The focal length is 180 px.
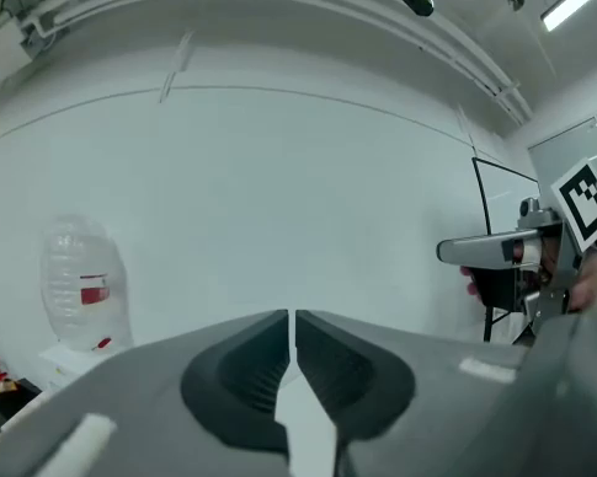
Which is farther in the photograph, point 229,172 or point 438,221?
point 438,221

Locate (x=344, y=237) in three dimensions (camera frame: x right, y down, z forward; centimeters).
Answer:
(20.7, -0.1, 83.8)

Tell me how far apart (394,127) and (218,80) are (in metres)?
1.104

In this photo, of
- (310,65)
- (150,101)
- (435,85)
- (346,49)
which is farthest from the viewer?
(435,85)

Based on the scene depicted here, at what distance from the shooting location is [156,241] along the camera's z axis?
648mm

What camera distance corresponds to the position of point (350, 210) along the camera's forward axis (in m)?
0.858

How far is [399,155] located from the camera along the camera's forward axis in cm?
97.6

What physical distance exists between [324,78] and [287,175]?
31.66 inches

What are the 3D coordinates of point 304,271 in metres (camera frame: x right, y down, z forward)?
(0.026, 0.138, 0.783)

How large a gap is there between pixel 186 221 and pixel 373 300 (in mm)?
906

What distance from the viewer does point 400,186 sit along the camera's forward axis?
0.950 metres

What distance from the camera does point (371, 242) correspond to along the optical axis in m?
0.870

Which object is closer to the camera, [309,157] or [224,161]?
[224,161]

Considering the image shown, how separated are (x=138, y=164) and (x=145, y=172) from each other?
0.224ft

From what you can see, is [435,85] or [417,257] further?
[435,85]

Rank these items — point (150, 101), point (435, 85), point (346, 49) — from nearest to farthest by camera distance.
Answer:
point (150, 101) < point (346, 49) < point (435, 85)

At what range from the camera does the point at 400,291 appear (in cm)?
88.9

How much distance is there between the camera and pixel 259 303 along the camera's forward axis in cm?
72.9

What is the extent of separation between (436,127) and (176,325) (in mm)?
2056

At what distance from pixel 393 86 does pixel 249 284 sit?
1.711 meters

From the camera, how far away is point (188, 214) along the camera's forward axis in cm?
68.8

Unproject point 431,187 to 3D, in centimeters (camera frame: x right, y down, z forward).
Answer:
(84.7, -30.4, 101.7)

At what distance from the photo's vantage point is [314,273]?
2.598ft
